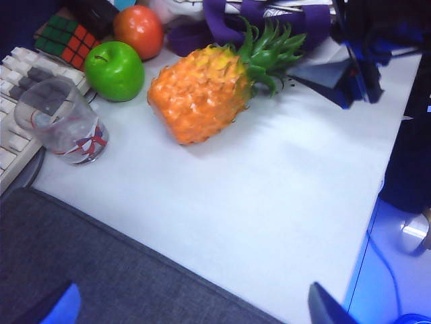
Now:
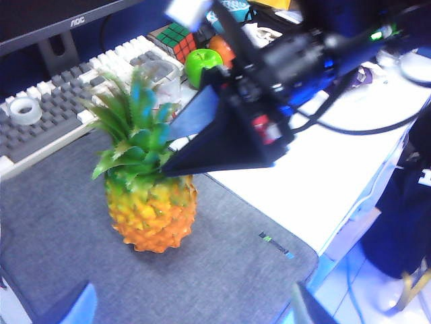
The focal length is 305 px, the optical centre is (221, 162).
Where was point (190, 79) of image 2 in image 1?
[103, 94]
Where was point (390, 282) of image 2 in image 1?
[410, 219]
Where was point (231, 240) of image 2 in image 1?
out of view
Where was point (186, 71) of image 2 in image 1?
[92, 84]
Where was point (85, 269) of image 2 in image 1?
out of view
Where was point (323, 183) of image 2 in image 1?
[317, 211]
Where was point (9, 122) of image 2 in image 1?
out of view
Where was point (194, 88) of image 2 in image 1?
[114, 100]
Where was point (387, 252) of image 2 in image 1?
[403, 191]
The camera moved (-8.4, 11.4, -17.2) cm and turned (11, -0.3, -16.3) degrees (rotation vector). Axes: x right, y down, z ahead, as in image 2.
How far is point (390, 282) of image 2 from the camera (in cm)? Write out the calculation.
In image 1: (410, 219)
Lens distortion: small
With the camera's turn undone = (410, 219) rotated by (-11, 0.3, 16.3) degrees = (392, 339)
Parallax in y = 339 - 282 = 57 px
Pixels from centre = 339 - 162 = 177 px
Depth = (focal length * move down - pixels from centre * move ahead) / parallax = (305 * 11.4 - 177 * (-17.2)) / 57 = (3477 - (-3044.4)) / 57 = 6521.4 / 57 = 114.4 cm
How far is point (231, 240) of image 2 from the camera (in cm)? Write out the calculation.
In image 1: out of view, so can't triangulate
Depth ~ 39.6 cm
